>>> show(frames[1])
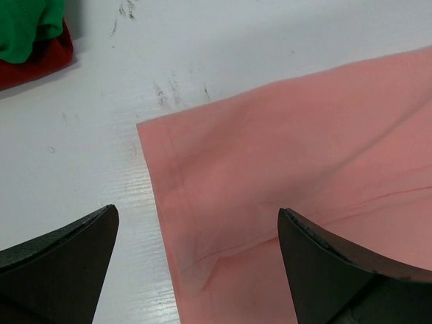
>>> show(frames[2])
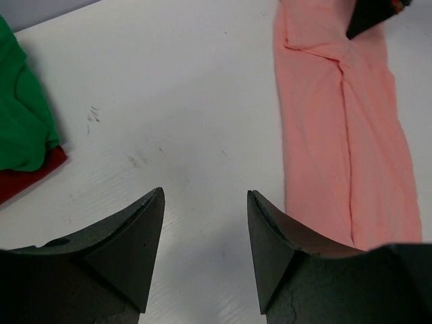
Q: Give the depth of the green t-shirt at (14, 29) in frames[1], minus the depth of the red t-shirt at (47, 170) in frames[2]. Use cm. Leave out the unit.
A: -12.0
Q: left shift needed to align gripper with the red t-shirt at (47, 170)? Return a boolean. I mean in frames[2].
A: True
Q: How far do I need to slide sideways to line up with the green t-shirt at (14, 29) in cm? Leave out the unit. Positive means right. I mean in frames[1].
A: -13.1
